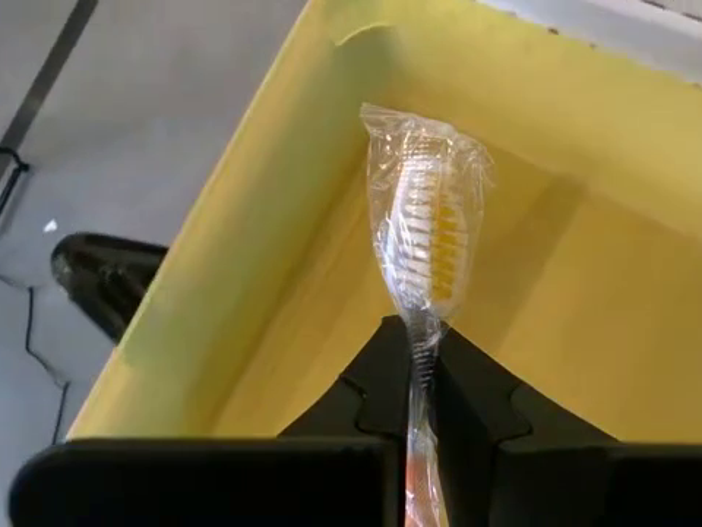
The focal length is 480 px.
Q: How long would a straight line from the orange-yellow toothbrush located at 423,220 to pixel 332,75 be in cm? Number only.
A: 7
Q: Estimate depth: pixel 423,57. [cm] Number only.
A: 15
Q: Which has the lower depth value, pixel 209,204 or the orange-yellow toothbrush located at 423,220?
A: orange-yellow toothbrush located at 423,220
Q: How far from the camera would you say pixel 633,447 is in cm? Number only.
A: 4
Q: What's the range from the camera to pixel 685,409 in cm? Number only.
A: 14
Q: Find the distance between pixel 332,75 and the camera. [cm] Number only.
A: 15
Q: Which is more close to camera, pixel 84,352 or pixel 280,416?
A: pixel 280,416
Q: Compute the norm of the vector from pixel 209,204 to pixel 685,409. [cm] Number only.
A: 16
